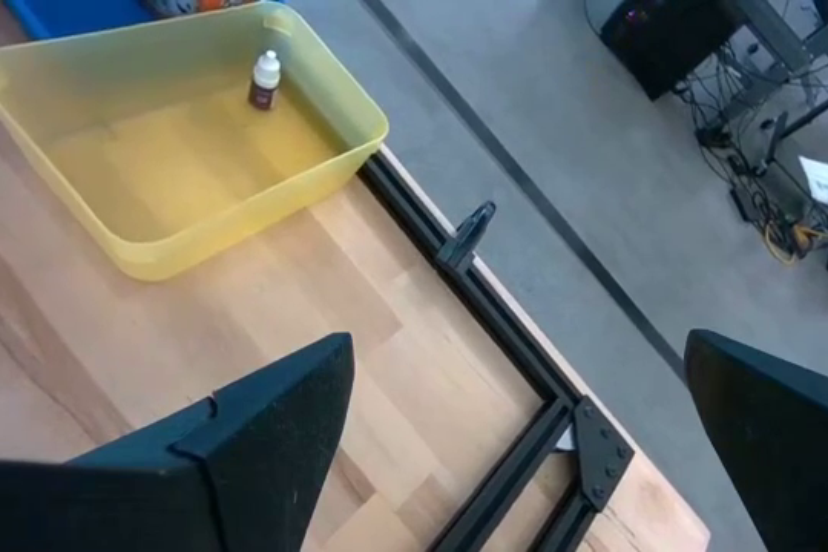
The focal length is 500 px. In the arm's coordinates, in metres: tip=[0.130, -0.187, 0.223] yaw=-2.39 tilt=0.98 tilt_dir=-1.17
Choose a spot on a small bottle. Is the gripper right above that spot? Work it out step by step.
Small bottle: pixel (264, 85)
Going straight down, the gripper lands at: (319, 485)
Gap right in the picture ≈ -0.088 m
Gap up in the picture ≈ 0.255 m
Picture right, in the arm's axes = (cos(yaw), sin(yaw)) = (cos(-2.39), sin(-2.39)) = (-0.731, -0.683)
Picture up, in the arm's axes = (-sin(yaw), cos(yaw)) = (0.683, -0.731)
Move = gap right * picture right + gap up * picture up = -0.088 * (-0.731, -0.683) + 0.255 * (0.683, -0.731) = (0.238, -0.126) m
New position = tip + move = (0.130, -0.187) + (0.238, -0.126) = (0.368, -0.313) m
Length of the move = sqrt(0.238^2 + (-0.126)^2) = 0.269 m
Lined up (within 0.02 m)? 0.269 >= 0.02, so no
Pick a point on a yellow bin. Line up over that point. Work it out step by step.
Yellow bin: pixel (178, 167)
Going straight down, the gripper lands at: (319, 485)
Gap right in the picture ≈ -0.124 m
Gap up in the picture ≈ 0.185 m
Picture right, in the arm's axes = (cos(yaw), sin(yaw)) = (cos(-2.39), sin(-2.39)) = (-0.731, -0.683)
Picture up, in the arm's axes = (-sin(yaw), cos(yaw)) = (0.683, -0.731)
Move = gap right * picture right + gap up * picture up = -0.124 * (-0.731, -0.683) + 0.185 * (0.683, -0.731) = (0.217, -0.051) m
New position = tip + move = (0.130, -0.187) + (0.217, -0.051) = (0.347, -0.238) m
Length of the move = sqrt(0.217^2 + (-0.051)^2) = 0.223 m
Already lined up (within 0.02 m)? 0.223 >= 0.02, so no
